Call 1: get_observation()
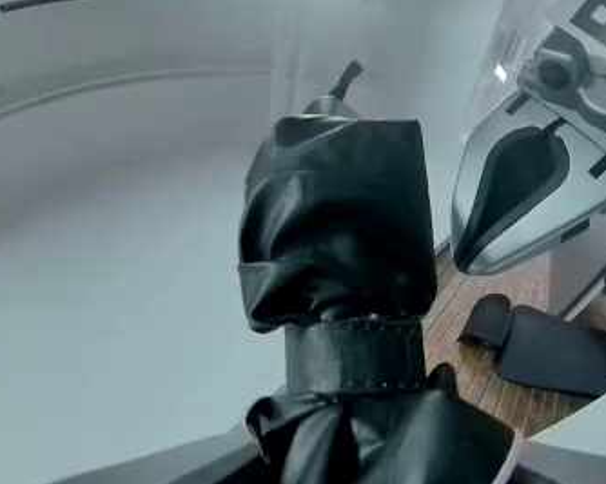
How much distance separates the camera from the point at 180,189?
1329 millimeters
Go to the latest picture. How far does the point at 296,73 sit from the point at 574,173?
2131 millimeters
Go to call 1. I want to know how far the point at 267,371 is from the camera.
619 millimeters
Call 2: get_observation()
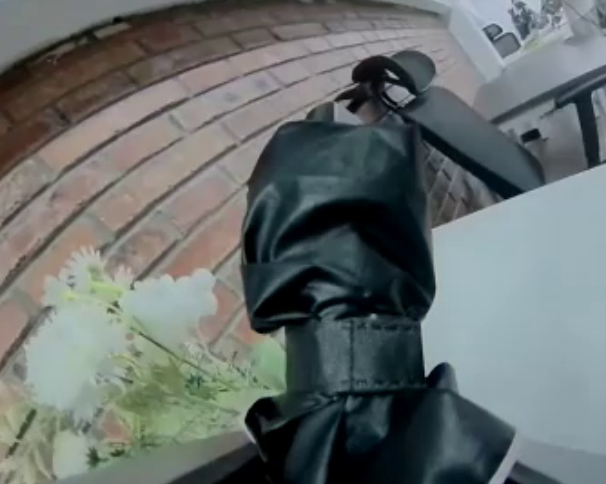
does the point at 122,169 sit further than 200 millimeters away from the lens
Yes
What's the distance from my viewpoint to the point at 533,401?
161 millimeters
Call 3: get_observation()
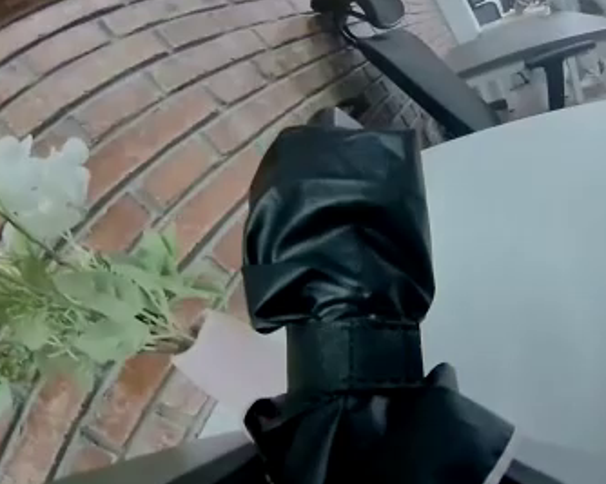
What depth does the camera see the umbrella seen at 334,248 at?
103 millimeters
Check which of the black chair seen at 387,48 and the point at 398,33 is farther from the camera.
The point at 398,33
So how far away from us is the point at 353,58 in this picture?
673 millimeters
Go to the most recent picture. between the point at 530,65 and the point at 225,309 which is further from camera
The point at 530,65
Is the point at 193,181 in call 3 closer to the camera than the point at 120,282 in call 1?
Yes
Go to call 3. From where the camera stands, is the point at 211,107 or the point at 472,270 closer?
The point at 472,270
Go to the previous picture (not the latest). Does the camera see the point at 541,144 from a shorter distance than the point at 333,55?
No
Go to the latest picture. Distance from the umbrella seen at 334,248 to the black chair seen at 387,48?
571 millimeters
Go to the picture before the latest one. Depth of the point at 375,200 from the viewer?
101 millimeters
